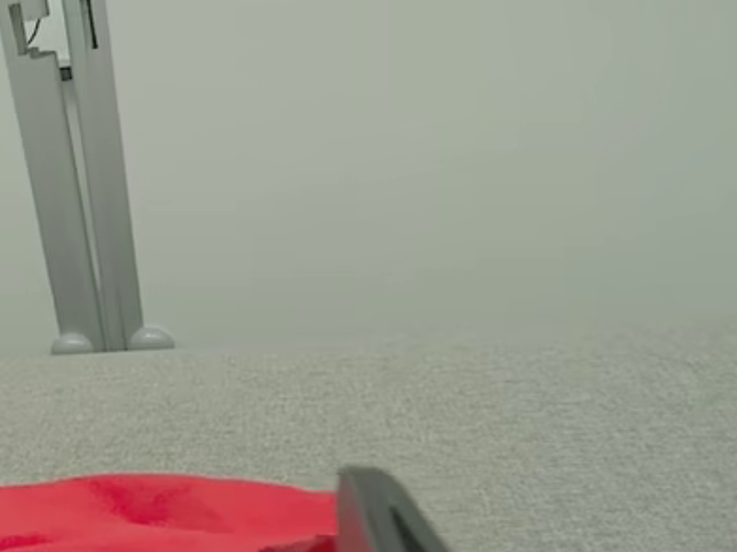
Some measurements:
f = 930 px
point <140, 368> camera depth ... 17.8 inches
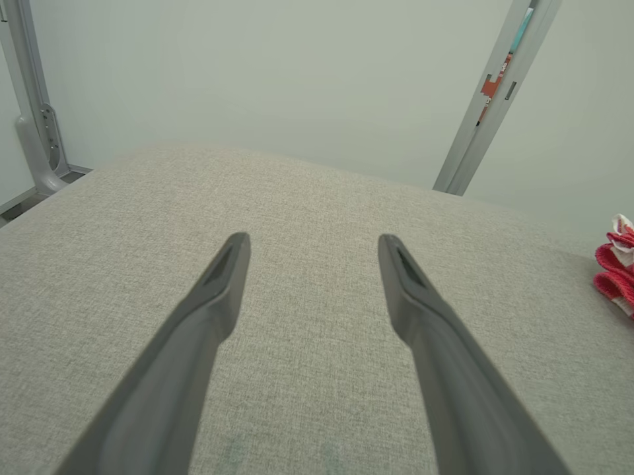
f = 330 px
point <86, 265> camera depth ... 9.1 inches
